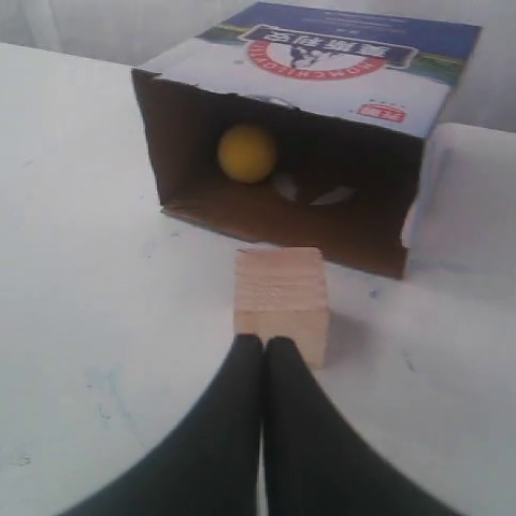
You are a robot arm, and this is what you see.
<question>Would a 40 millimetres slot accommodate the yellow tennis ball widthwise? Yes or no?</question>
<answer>No.</answer>
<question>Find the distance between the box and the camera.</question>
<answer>409 millimetres.</answer>
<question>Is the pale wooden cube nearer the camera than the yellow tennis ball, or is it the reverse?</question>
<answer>The pale wooden cube.</answer>
